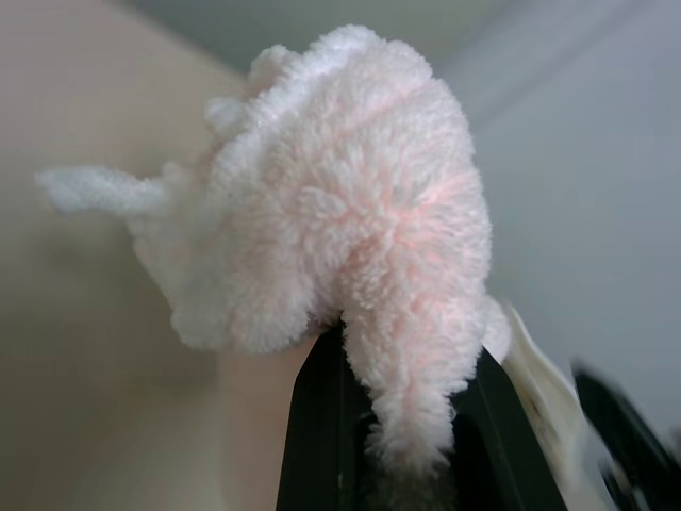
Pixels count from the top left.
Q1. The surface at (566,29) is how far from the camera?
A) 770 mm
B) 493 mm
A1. A

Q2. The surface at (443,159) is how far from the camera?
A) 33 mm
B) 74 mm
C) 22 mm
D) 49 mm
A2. B

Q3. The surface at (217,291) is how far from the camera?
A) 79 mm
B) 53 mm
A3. A

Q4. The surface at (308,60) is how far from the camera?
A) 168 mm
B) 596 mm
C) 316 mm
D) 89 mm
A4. D

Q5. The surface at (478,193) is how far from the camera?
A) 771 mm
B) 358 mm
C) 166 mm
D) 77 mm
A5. D

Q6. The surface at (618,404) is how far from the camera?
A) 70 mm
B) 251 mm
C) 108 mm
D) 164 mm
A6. B

